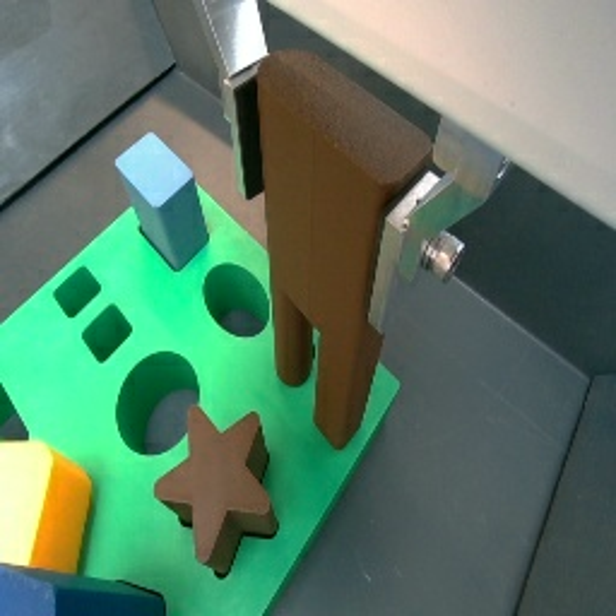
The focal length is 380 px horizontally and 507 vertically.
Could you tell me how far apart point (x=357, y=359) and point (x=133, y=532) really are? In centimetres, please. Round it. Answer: 15cm.
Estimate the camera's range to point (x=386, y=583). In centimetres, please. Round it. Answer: 24cm.
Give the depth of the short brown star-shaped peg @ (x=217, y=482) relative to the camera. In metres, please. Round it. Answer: 0.17m.
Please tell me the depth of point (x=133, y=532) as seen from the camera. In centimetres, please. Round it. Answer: 21cm.
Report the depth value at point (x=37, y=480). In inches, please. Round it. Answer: 7in.
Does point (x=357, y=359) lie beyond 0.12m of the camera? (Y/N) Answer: Y.
